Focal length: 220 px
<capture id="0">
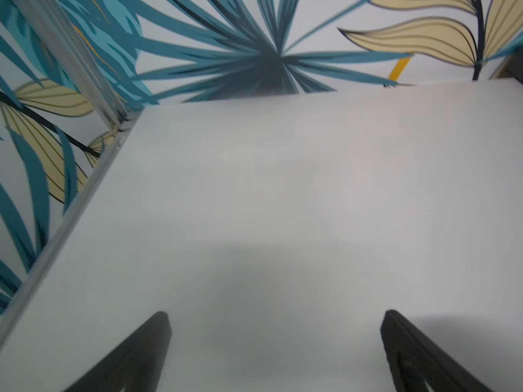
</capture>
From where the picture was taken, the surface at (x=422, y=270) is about 19.3 cm away.
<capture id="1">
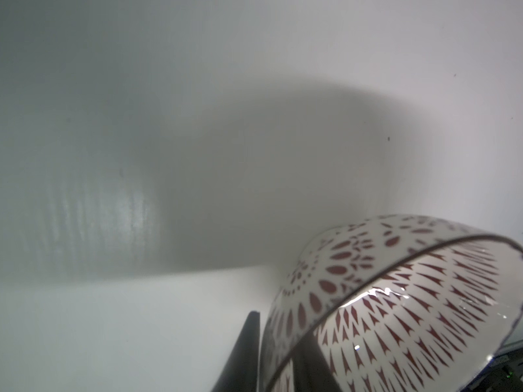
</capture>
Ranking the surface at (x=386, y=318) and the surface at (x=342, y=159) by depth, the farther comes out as the surface at (x=386, y=318).
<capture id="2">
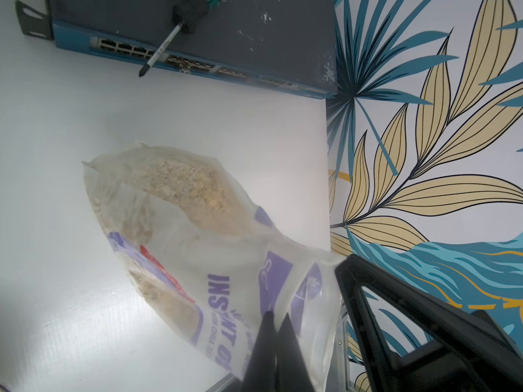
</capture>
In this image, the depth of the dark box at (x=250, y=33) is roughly 32.2 cm.
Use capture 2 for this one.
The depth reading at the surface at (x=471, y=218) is 36.4 cm.
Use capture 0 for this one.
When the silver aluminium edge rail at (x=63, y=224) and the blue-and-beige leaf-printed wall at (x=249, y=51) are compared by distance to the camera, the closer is the silver aluminium edge rail.
